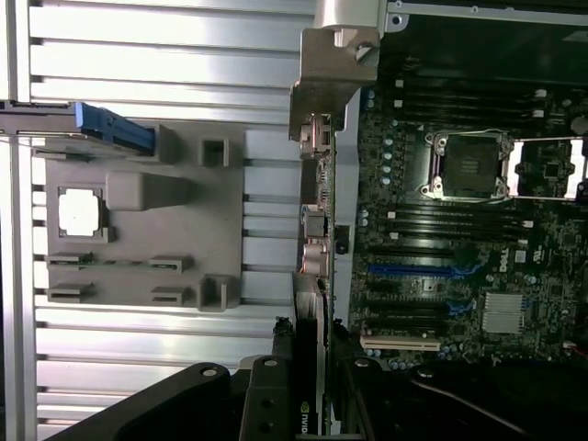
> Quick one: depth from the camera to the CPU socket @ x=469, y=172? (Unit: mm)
Approximately 387 mm.
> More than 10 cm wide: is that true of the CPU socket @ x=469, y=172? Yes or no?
No.
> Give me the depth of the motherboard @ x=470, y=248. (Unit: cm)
Approximately 39.7 cm.
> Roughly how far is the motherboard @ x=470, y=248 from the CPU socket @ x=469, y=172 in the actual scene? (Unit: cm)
Approximately 8.4 cm.
